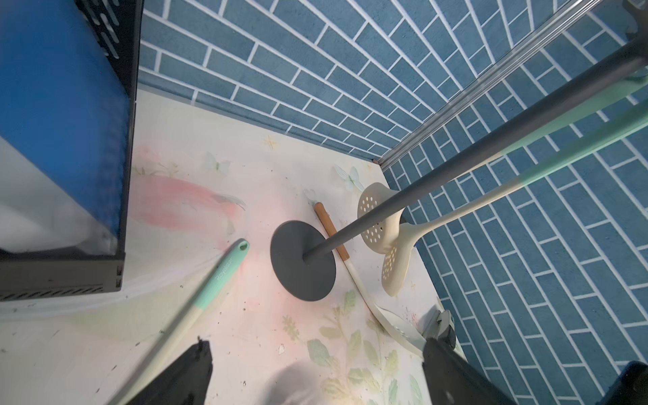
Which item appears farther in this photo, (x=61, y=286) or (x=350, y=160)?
(x=350, y=160)

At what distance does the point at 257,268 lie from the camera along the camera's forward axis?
34.6 cm

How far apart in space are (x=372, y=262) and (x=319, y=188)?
0.20 meters

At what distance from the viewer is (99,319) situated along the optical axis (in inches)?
8.63

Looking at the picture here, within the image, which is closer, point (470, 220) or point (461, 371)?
point (461, 371)

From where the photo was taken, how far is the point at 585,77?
17.7 centimetres

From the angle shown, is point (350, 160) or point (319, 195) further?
point (350, 160)

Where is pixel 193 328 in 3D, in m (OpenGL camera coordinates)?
(-0.143, -0.121, -0.264)

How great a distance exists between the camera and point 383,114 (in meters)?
0.62

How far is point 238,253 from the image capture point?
1.065ft

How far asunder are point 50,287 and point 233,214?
0.660 feet

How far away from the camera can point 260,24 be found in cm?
35.2

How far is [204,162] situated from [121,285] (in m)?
0.20

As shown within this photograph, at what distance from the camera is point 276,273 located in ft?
1.18

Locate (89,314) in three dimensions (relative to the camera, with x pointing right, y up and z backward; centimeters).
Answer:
(-21.7, -8.6, -21.6)

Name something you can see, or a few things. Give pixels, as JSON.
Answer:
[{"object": "wooden-handled utensil", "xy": [329, 228]}]

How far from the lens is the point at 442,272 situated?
0.71m

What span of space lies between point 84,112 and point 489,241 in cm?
82.1
